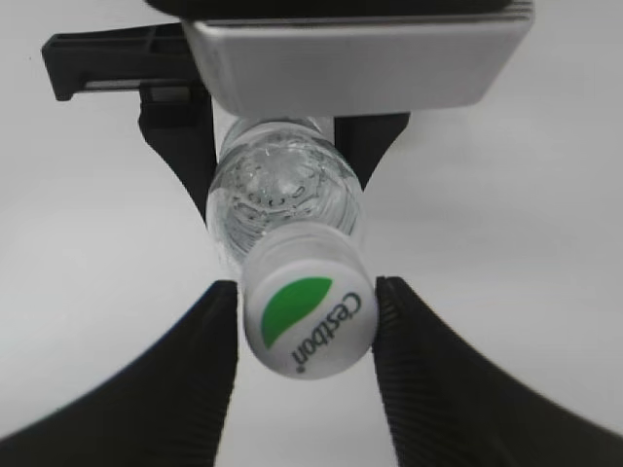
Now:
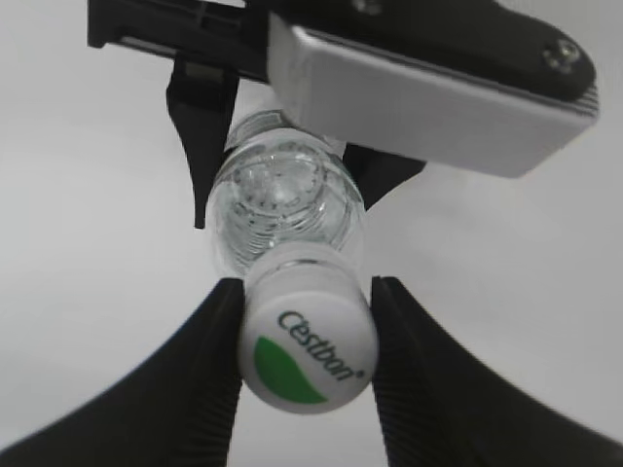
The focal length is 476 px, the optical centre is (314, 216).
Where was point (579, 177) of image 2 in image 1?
[588, 89]
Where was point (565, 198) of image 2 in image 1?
[579, 115]
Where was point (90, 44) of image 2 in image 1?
[58, 98]
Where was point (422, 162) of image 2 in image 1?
[406, 115]
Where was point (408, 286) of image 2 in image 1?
[441, 247]
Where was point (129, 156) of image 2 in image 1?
[137, 192]
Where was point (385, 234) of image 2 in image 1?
[403, 202]
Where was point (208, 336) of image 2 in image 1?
on the gripper
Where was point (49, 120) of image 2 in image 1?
[55, 179]
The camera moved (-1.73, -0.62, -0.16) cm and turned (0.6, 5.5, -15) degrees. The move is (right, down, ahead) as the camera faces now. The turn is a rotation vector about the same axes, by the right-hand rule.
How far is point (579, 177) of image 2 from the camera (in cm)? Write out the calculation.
Match in image 1: (588, 89)
Lens distortion: small
Corrected for the turn = (588, 89) rotated by (-0.6, -5.5, 15) degrees = (551, 166)
Disparity in x = 551 - 579 = -28 px
Pixels from centre = 551 - 314 = 237 px
Depth = (focal length * move right - pixels from centre * move ahead) / disparity = (476 * (-1.73) - 237 * (-0.16)) / (-28) = (-823.48 - (-37.92)) / (-28) = -785.56 / (-28) = 28.1 cm
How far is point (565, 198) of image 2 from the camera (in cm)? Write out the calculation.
Match in image 1: (579, 115)
Lens distortion: small
Corrected for the turn = (579, 115) rotated by (-0.6, -5.5, 15) degrees = (537, 188)
Disparity in x = 537 - 565 = -28 px
Pixels from centre = 537 - 314 = 223 px
Depth = (focal length * move right - pixels from centre * move ahead) / disparity = (476 * (-1.73) - 223 * (-0.16)) / (-28) = (-823.48 - (-35.68)) / (-28) = -787.8 / (-28) = 28.1 cm
